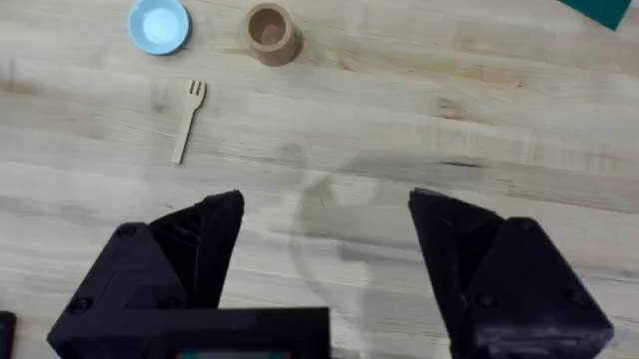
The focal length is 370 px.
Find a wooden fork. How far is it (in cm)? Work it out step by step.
Position in the image: (194, 98)
Endpoints: (172, 161), (200, 81)
Apparent size = √((200 − 172)² + (161 − 81)²) = 85 px
Actual size ≈ 11.3 cm
Depth = focal length × actual size ÷ apparent size = 370 × 11.3 ÷ 85 = 49.2 cm
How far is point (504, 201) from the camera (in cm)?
48.6
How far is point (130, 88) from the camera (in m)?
0.48
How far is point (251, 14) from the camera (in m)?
0.43
